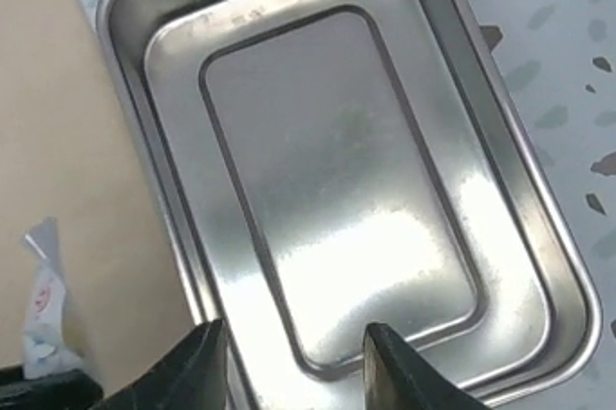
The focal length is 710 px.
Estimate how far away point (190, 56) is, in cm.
36.2
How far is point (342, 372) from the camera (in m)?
0.330
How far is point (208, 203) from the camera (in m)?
0.348
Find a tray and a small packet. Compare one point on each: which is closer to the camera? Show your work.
Tray: at (340, 161), depth ≈ 34.7 cm
Small packet: at (55, 344), depth ≈ 21.0 cm
Compare the depths: 21.0 < 34.7
Answer: small packet
